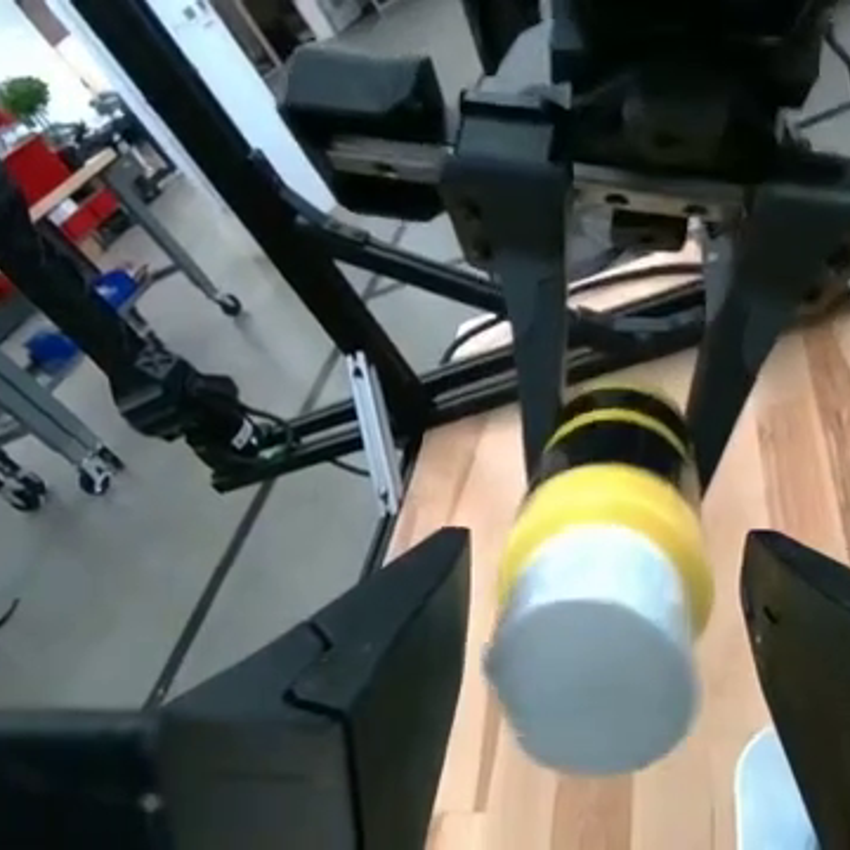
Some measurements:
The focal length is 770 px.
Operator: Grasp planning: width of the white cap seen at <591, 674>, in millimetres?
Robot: 25 millimetres
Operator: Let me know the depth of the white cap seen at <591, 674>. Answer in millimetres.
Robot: 91 millimetres
